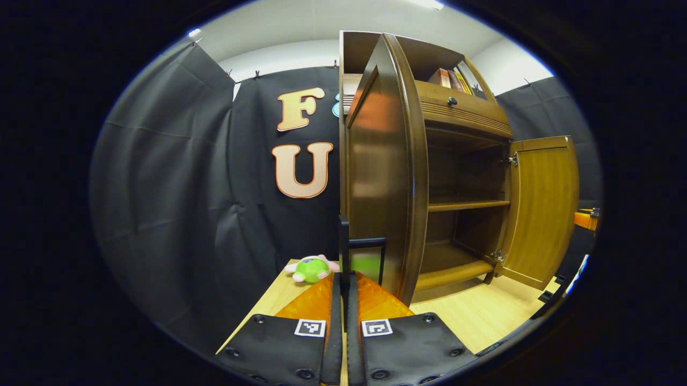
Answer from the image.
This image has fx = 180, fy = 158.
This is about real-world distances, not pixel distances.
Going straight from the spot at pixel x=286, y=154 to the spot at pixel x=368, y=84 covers seventy-five centimetres.
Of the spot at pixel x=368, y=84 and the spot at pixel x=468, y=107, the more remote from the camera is the spot at pixel x=468, y=107.
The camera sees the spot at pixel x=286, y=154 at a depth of eighty-five centimetres.
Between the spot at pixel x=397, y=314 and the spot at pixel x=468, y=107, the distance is fifty-five centimetres.
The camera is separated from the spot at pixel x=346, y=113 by thirty-four centimetres.
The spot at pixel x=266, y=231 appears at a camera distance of ninety-one centimetres.
